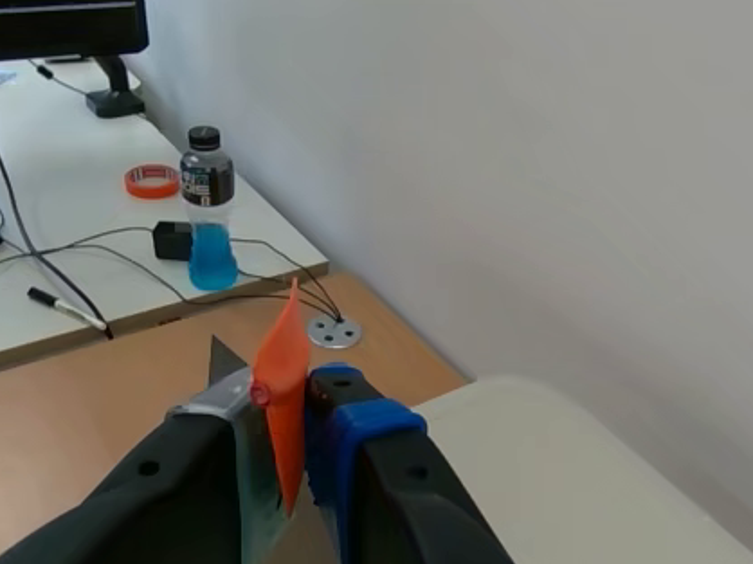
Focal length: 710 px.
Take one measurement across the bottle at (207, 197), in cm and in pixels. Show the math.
Physical size ≈ 23.1 cm
Edge pixels: (205, 126), (211, 290)
Size in the image = √((211 - 205)² + (290 - 126)²) = 164 px
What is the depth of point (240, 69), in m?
1.179
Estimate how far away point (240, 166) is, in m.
1.296
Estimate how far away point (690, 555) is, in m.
0.468
